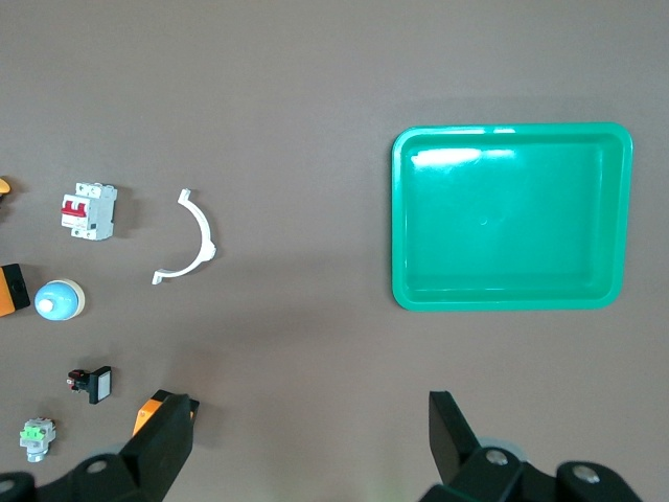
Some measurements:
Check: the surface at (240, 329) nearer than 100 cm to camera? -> yep
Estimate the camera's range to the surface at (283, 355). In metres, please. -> about 0.639 m
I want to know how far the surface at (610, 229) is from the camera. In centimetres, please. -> about 57.7 cm
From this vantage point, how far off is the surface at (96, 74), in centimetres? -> about 58.3 cm
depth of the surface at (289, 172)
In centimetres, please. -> about 59.5 cm
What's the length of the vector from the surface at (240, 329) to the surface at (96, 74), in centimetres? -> about 43.2 cm
